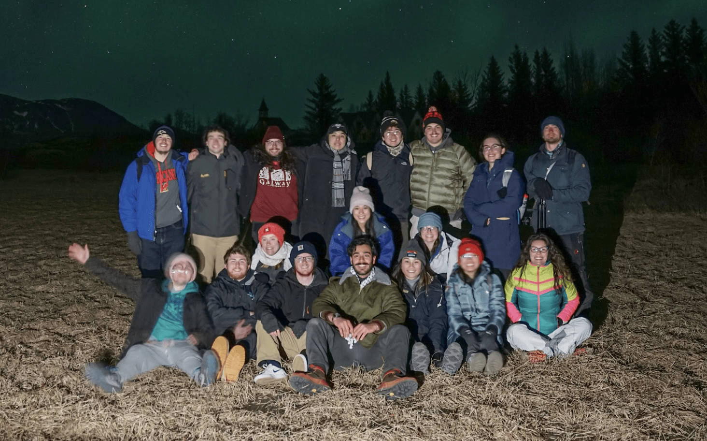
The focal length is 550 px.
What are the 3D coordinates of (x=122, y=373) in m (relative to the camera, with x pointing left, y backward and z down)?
(1.70, -4.07, 1.12)

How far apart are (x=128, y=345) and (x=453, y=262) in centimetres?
283

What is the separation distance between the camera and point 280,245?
16.8 ft

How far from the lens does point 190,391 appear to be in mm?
3979

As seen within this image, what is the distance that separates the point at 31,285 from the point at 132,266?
169 cm

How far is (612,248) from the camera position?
9852mm

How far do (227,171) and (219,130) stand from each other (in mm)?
421

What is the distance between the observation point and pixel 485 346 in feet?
14.4

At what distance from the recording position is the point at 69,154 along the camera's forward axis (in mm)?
35250

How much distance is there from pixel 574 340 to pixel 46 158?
121 ft

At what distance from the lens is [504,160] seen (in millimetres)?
5312

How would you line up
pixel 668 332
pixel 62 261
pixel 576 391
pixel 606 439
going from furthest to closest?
pixel 62 261, pixel 668 332, pixel 576 391, pixel 606 439

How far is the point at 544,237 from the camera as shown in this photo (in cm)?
476

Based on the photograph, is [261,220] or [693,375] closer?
[693,375]

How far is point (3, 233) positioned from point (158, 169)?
824 cm

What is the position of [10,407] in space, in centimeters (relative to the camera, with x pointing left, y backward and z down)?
(233, -376, 127)

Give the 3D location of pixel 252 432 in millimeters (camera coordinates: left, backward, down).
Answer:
(624, -3438, 1309)

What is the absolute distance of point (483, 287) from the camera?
4.73 m

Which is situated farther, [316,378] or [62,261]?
[62,261]

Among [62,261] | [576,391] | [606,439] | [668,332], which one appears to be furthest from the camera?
[62,261]

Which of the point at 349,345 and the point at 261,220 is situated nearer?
the point at 349,345

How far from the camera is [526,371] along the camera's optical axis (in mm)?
4297

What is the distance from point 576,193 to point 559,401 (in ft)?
7.48
